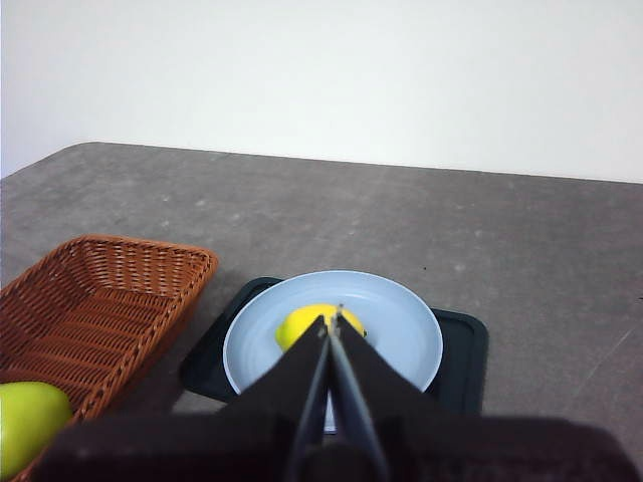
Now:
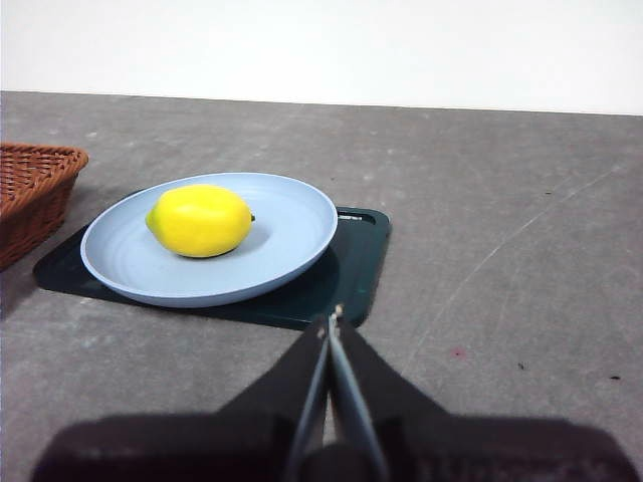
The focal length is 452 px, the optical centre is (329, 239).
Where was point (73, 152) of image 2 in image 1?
[205, 256]
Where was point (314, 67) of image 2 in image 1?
[400, 134]
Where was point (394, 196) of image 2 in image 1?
[487, 294]
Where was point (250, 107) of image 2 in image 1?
[337, 170]
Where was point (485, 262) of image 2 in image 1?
[584, 387]
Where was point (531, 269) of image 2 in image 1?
[629, 398]
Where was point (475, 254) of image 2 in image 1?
[573, 376]
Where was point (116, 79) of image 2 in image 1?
[213, 138]
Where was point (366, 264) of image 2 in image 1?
[469, 385]
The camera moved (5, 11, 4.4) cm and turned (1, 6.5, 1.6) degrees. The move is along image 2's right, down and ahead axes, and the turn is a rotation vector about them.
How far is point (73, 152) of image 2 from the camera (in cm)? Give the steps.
Same point in image 1: (205, 256)
Lens distortion: small
Corrected for the turn = (205, 256) rotated by (-1, -6.5, -1.6) degrees = (148, 269)
Parallax in y = 269 - 152 = 117 px
Pixels from centre = 269 - 239 = 30 px
Depth = (focal length · move down - pixels from centre · move ahead) / parallax = (452 · 11 - 30 · 4.4) / 117 = (4972 - 132) / 117 = 4840 / 117 = 41.4 cm
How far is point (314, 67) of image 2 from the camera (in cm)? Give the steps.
Same point in image 1: (400, 134)
Lens distortion: small
Corrected for the turn = (400, 134) rotated by (-1, -6.5, -1.6) degrees = (345, 142)
Parallax in y = 142 - 67 = 75 px
Pixels from centre = 142 - 239 = -97 px
Depth = (focal length · move down - pixels from centre · move ahead) / parallax = (452 · 11 - (-97) · 4.4) / 75 = (4972 - (-426.8)) / 75 = 5398.8 / 75 = 72.0 cm
